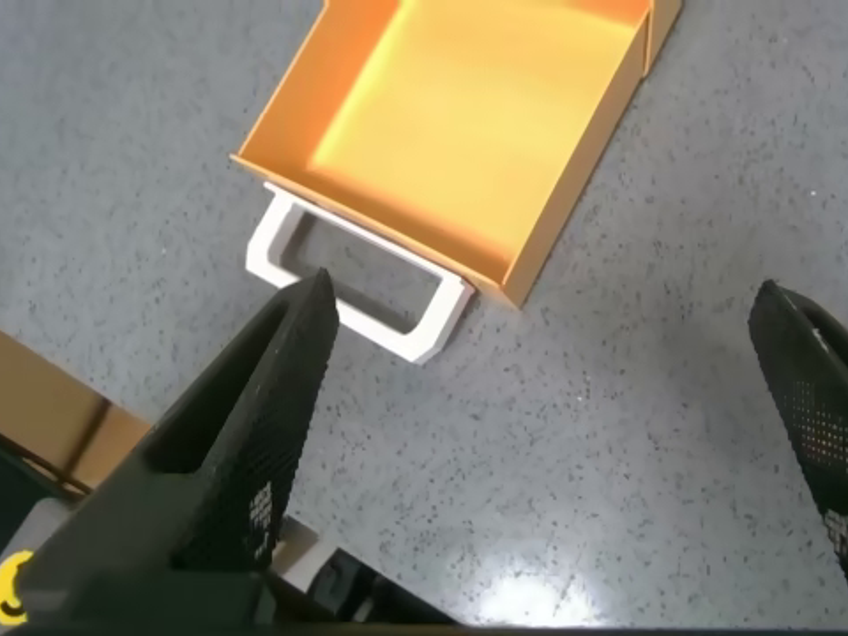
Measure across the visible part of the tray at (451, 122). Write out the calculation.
Real span ≈ 20.0 cm
Opposite edges: (300, 47), (577, 199)
Span in pixels = √((577 - 300)² + (199 - 47)²) = 316 px
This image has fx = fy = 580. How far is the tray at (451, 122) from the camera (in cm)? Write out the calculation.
Depth = focal length × real span / span in pixels = 580 × 20.0 / 316 = 36.7 cm
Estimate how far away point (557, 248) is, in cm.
36.5
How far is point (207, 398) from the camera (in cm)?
8.9
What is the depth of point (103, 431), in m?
0.445
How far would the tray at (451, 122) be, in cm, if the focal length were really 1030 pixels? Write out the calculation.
Depth = focal length × real span / span in pixels = 1030 × 20.0 / 316 = 65.2 cm
